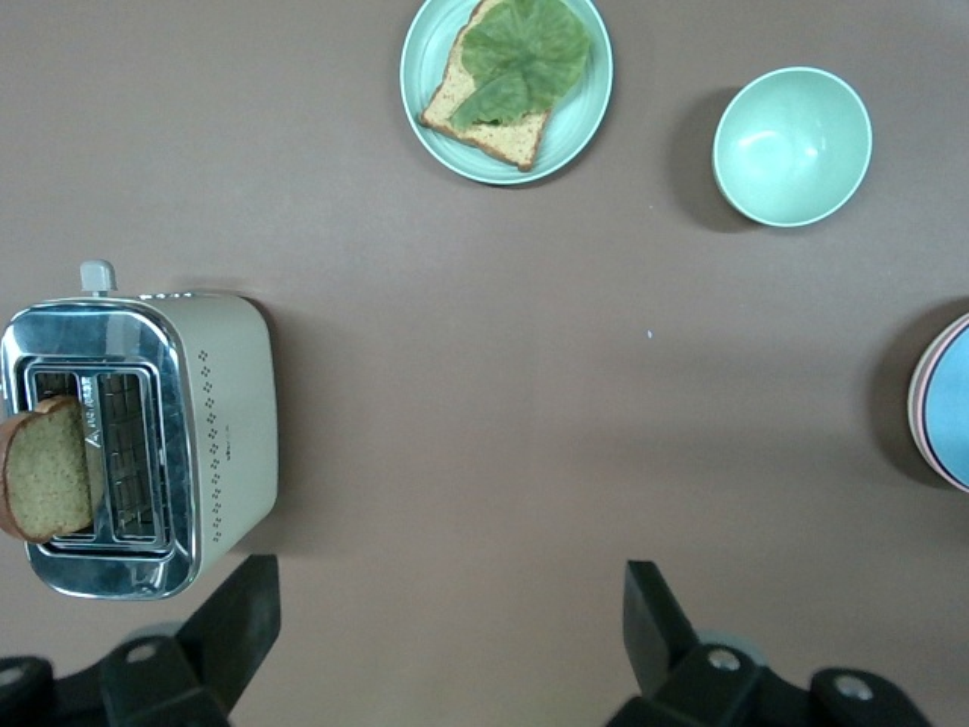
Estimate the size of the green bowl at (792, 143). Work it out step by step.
True size ≈ 13.6 cm
Edge pixels: (792, 67), (792, 226)
Apparent size = 226 - 67 = 159 px
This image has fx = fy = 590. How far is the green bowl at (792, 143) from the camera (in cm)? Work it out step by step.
Depth = focal length * true size / apparent size = 590 * 13.6 / 159 = 50.5 cm
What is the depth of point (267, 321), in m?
0.617
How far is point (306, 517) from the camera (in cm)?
64.9
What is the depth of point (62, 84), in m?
0.593
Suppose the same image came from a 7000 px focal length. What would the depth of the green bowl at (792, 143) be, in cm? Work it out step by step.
Depth = focal length * true size / apparent size = 7000 * 13.6 / 159 = 598.7 cm
